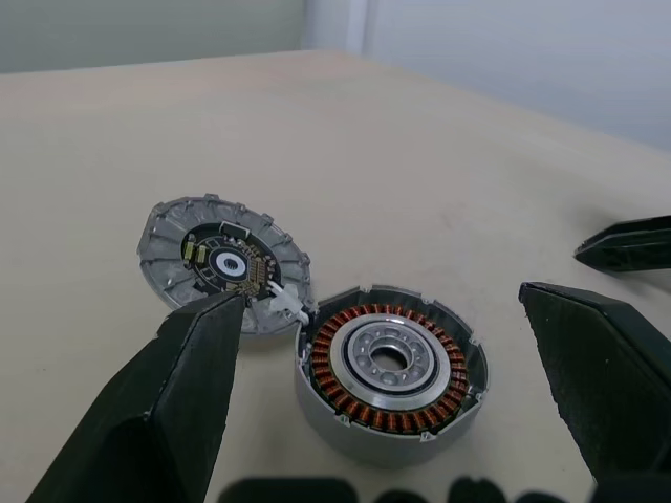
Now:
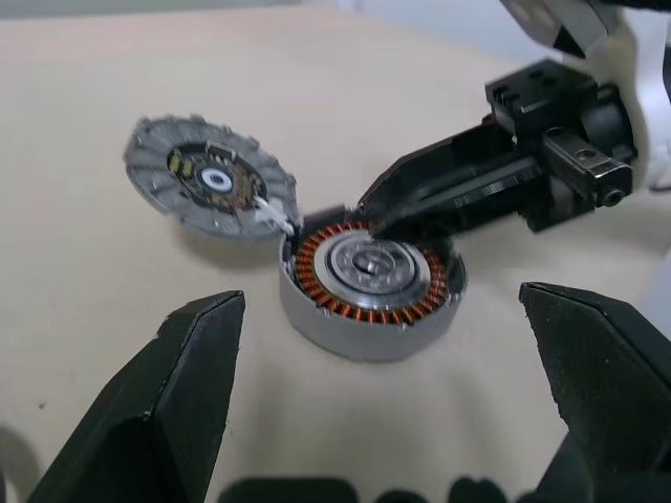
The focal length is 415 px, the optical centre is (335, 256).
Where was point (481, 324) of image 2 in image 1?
[503, 416]
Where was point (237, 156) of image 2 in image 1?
[251, 235]
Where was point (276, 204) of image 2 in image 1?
[290, 289]
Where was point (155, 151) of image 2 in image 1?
[170, 239]
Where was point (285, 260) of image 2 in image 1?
[301, 356]
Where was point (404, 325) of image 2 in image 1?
[426, 433]
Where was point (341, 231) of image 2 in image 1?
[357, 316]
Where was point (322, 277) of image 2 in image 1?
[338, 371]
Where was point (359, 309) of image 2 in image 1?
[378, 411]
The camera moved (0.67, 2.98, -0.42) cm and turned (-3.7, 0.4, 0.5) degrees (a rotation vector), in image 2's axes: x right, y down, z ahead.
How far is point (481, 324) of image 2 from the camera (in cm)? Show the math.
Match in image 1: (503, 416)
Lens distortion: small
With the camera's turn undone = (503, 416) rotated by (3.7, -0.4, -0.5) degrees = (497, 384)
Shift in y = 384 - 324 = 60 px
Pixels from centre = 384 - 256 = 128 px
Depth = (focal length * move down - pixels from centre * move ahead) / shift = (415 * 2.98 - 128 * (-0.42)) / 60 = (1236.7 - (-53.76)) / 60 = 1290.46 / 60 = 21.5 cm
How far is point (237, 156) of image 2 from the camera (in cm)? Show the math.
Match in image 1: (251, 235)
Lens distortion: small
With the camera's turn undone = (251, 235) rotated by (3.7, -0.4, -0.5) degrees = (247, 209)
Shift in y = 209 - 156 = 53 px
Pixels from centre = 209 - 256 = -47 px
Depth = (focal length * move down - pixels from centre * move ahead) / shift = (415 * 2.98 - (-47) * (-0.42)) / 53 = (1236.7 - 19.74) / 53 = 1216.96 / 53 = 23.0 cm
